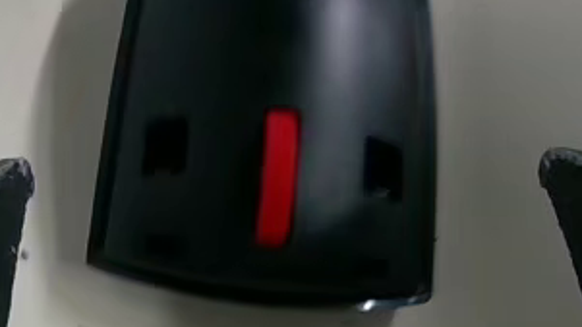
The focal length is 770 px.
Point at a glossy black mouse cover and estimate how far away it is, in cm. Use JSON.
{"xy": [265, 173], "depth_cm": 11.6}
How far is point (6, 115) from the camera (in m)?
0.147
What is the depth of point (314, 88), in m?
0.125
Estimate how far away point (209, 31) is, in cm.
13.2
